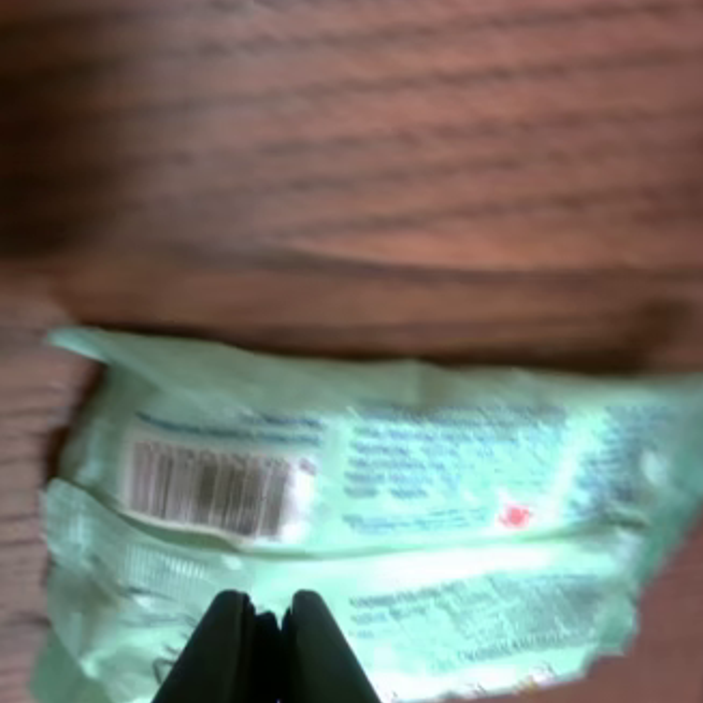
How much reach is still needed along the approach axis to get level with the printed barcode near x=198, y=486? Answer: 1.8cm.
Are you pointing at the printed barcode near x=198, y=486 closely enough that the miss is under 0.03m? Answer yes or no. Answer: Yes.
